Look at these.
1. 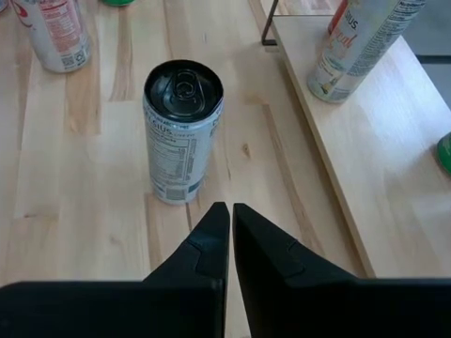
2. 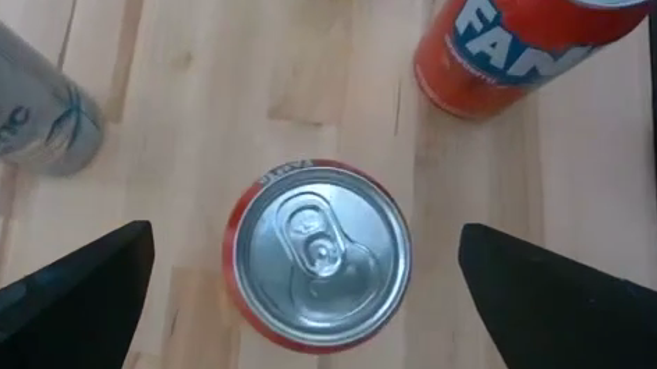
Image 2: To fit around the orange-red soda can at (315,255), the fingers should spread 2.3 in.
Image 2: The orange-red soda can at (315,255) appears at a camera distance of 5.4 in.
